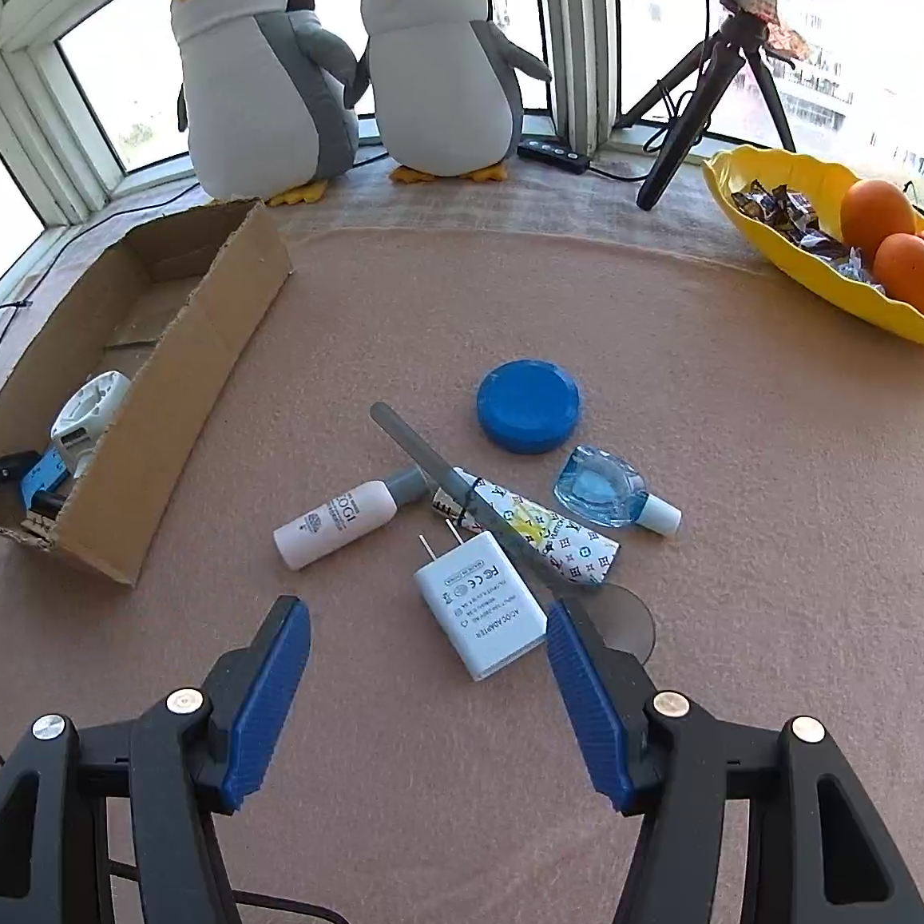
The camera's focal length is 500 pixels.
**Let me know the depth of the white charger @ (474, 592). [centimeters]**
Somewhere near 18.0 cm.

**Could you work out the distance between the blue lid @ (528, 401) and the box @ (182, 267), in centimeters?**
Straight line: 32.0 cm.

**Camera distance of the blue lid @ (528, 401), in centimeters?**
Roughly 23.0 cm from the viewpoint.

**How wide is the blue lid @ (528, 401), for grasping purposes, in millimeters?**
Maybe 49 mm.

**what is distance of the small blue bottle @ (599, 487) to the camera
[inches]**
7.9 in, roughly.

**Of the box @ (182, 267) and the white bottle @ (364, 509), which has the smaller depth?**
The white bottle is closer.

